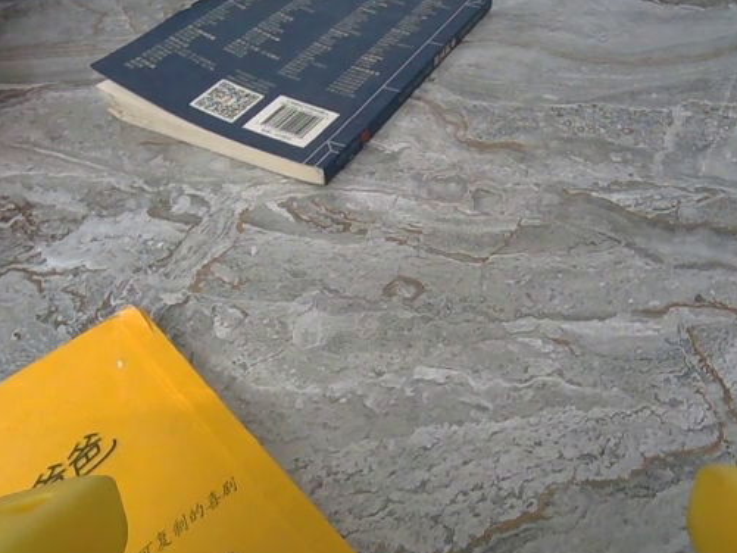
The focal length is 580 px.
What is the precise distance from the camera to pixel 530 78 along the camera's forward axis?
0.860 ft

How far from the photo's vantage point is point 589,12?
300 millimetres

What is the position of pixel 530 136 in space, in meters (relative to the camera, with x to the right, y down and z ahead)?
(0.067, -0.058, 0.235)

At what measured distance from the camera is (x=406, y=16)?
287 mm

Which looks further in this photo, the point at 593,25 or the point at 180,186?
the point at 593,25

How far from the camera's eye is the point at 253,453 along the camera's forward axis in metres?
0.155

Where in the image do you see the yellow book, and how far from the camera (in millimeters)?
(149,516), 146 millimeters

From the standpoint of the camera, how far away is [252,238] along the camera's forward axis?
0.703 feet

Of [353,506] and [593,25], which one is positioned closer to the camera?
[353,506]

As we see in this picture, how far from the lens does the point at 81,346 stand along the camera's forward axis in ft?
0.603

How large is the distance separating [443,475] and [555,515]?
0.097 ft

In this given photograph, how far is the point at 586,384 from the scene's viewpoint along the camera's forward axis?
163mm

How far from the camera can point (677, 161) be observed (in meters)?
0.219

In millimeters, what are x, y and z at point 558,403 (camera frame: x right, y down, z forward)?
(54, 36, 160)

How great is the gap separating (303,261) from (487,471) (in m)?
0.096

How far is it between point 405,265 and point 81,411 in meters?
0.108
